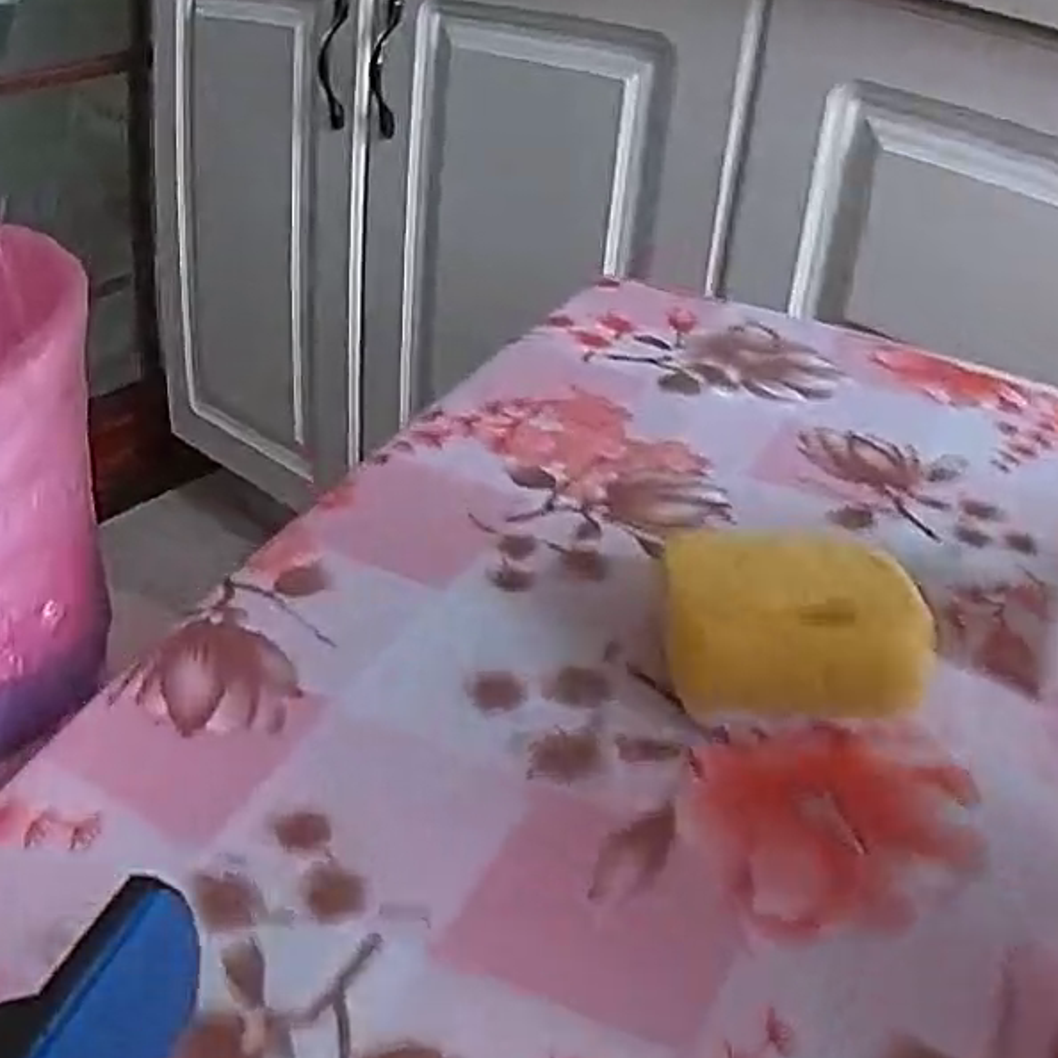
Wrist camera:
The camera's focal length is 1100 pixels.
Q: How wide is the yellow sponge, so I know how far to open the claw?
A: about 6.7 cm
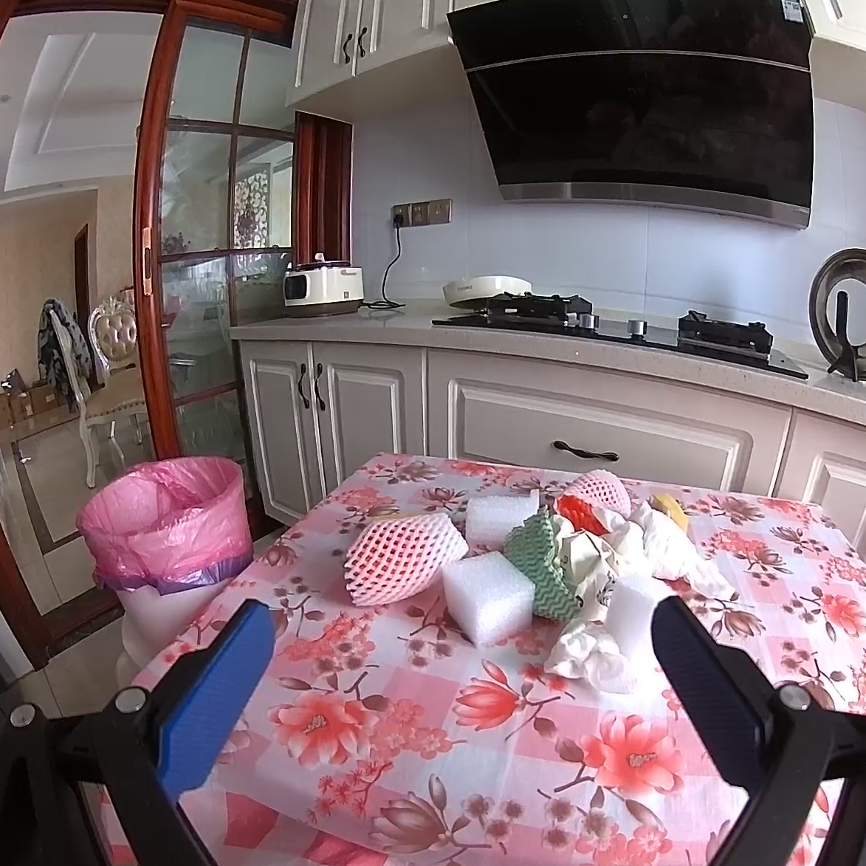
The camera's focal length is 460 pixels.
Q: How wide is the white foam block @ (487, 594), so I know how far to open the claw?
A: about 7.8 cm
